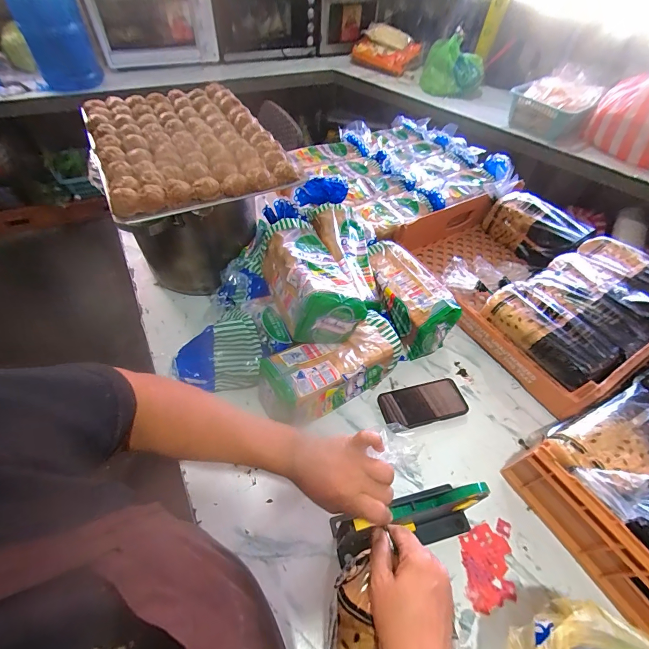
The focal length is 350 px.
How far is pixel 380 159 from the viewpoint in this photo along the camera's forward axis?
43.11 inches

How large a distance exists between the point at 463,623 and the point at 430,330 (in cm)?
46.2

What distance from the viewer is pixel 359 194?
95.4cm

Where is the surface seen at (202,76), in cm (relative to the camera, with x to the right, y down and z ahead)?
(-80.5, -163.7, 228.6)

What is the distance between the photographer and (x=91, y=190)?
2.12m

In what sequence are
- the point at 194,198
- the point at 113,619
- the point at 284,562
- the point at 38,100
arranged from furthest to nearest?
the point at 38,100, the point at 194,198, the point at 284,562, the point at 113,619

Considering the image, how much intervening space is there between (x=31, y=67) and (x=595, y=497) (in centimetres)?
285.1

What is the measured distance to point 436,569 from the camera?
314 millimetres

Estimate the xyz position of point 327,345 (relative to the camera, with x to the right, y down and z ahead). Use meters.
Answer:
(0.007, 0.039, 0.650)

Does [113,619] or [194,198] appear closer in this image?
[113,619]

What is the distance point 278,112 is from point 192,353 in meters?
1.15

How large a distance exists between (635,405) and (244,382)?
0.67 meters

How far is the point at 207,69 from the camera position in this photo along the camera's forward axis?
2.27m

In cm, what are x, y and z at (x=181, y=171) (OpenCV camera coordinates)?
(-24.5, -26.2, 59.3)

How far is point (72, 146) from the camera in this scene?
2074 millimetres

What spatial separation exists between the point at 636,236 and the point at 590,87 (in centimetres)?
79.0

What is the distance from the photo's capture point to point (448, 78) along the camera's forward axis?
1980 mm

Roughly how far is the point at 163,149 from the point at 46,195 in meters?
2.06

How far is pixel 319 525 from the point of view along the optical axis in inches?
21.42

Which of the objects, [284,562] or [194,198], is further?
[194,198]

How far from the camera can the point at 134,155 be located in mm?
623

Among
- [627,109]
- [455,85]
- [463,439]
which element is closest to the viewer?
[463,439]
